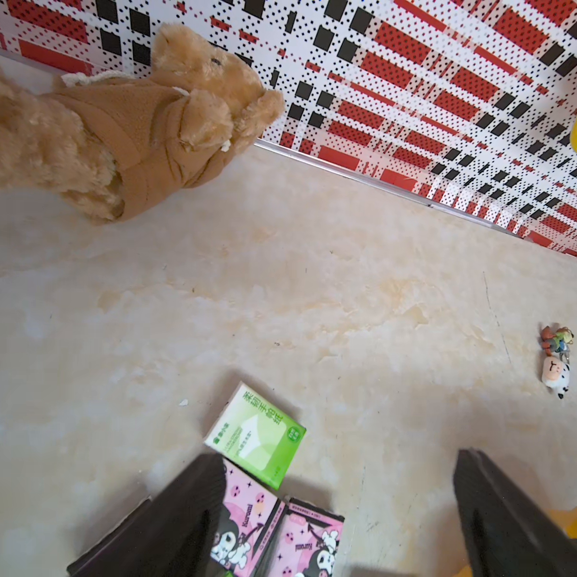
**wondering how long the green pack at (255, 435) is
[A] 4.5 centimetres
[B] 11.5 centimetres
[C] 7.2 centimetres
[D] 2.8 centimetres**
[C]

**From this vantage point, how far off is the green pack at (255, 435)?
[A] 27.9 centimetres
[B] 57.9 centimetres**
[A]

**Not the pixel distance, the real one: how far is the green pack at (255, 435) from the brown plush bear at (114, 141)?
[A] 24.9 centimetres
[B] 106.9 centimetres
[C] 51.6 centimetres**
[A]

